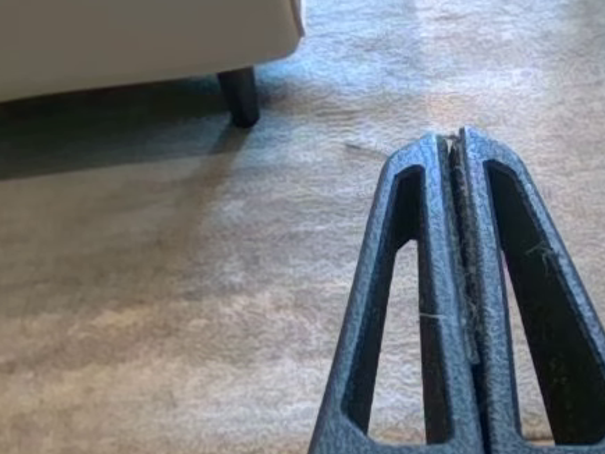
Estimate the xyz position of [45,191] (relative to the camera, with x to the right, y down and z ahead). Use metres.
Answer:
(-0.304, -0.042, 1.099)

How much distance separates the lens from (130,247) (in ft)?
3.353

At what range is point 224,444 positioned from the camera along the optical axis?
85.1 centimetres

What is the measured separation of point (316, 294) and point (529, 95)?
0.370 metres

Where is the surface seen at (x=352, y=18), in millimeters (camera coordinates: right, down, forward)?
(69, -282, 1213)

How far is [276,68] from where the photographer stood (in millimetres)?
1165

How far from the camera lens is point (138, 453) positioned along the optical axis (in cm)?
86.1

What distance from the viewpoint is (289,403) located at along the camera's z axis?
0.864 meters

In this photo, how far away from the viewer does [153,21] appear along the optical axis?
0.919m

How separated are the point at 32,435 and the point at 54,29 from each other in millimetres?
401

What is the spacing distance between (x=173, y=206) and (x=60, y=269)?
141 mm

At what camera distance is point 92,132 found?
115.0 cm

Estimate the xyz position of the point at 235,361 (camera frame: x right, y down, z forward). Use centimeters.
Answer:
(-6.4, 13.4, 90.5)

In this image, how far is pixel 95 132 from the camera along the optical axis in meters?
1.149

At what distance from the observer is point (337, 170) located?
1043mm
